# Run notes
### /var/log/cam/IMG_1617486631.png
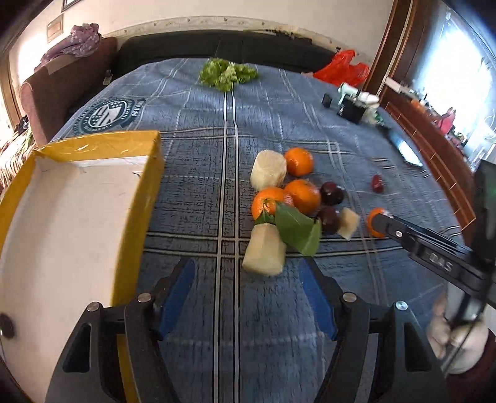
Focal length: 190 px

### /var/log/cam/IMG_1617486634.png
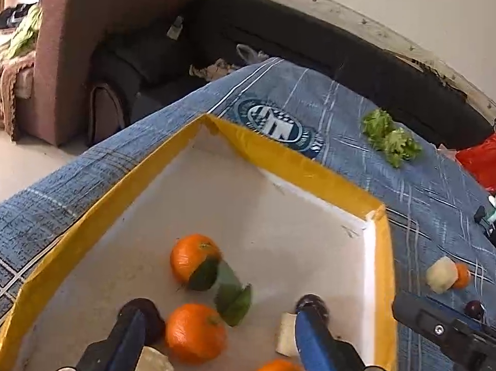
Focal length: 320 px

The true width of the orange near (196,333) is 4 cm.
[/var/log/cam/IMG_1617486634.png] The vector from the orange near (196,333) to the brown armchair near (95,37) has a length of 136 cm.
